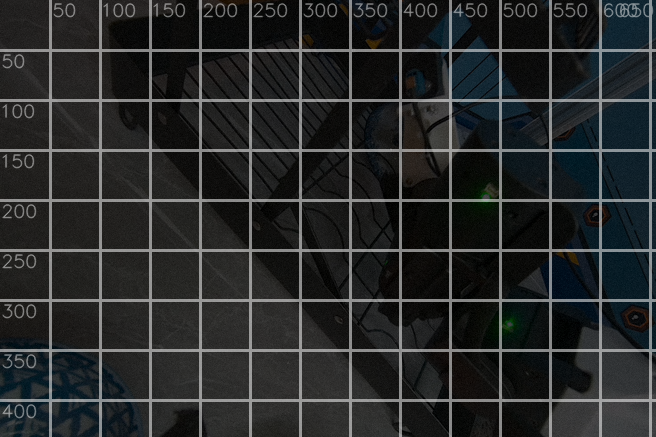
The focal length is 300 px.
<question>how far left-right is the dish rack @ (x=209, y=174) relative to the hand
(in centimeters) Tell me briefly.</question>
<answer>About 10.9 centimetres left, I think.</answer>
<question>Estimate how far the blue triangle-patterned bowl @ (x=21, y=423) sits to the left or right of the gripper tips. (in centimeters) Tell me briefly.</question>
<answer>Something like 18.2 centimetres left.</answer>
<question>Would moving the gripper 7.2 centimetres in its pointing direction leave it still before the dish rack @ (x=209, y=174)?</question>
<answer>Yep.</answer>
